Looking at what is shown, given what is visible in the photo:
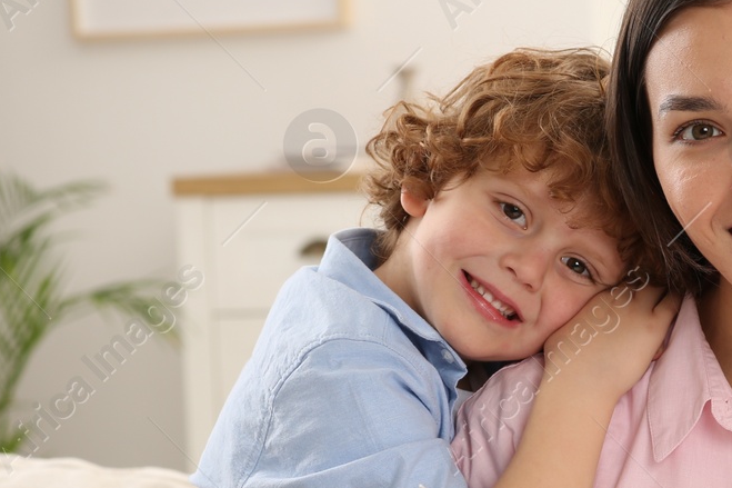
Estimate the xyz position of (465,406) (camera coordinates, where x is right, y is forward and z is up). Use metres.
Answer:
(0.09, 1.36, -0.14)

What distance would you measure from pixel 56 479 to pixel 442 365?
1.90 ft

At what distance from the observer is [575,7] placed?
3740mm

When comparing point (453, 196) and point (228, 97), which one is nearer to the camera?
point (453, 196)

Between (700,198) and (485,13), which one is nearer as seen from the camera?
(700,198)

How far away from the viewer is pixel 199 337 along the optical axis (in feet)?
11.6

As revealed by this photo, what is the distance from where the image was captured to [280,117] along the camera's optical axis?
402 cm

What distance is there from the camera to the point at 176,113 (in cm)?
411

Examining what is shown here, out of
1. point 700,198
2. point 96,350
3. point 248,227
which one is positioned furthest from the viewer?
point 96,350

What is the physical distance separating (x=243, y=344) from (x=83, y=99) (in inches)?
38.6

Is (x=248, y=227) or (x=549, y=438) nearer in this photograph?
(x=549, y=438)

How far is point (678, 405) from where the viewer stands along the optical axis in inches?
51.0

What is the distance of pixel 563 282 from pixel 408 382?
0.52 feet

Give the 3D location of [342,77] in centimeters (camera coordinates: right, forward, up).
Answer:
(-5, 397, 41)

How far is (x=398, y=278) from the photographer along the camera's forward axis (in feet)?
4.60

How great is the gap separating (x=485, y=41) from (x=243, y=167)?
69 cm

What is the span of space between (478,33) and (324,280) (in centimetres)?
261

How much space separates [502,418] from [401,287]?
0.16 m

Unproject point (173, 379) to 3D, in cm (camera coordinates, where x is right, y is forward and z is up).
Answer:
(-49, 415, -35)

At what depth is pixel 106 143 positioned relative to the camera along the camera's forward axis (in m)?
4.16

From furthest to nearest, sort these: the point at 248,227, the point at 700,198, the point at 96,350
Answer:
the point at 96,350 → the point at 248,227 → the point at 700,198

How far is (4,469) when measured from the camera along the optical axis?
1796 mm

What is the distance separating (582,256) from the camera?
4.37ft
